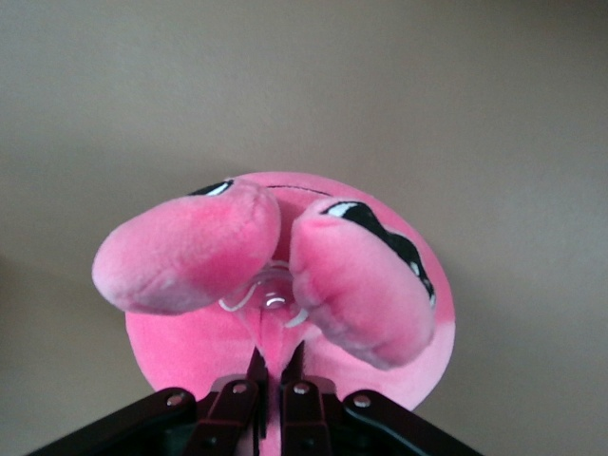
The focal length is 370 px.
1. What depth would a depth sensor at the camera report for pixel (307,413)? Use millimetres. Digits only.
105
2. I want to know how far the snout at (270,285) is from the camera. Use millimetres. Digits only.
149
3. depth from camera for pixel (135,291)
Use millimetres. Digits only.
115
4. What's the distance to pixel (198,89) from the camera position? Use millimetres. Digits only.
274
5. Along the viewing direction, how far away is pixel (582,332)? Use millimetres. Digits only.
283
6. Can you tell how far pixel (552,111) is from the camera? Use millimetres. Digits only.
265
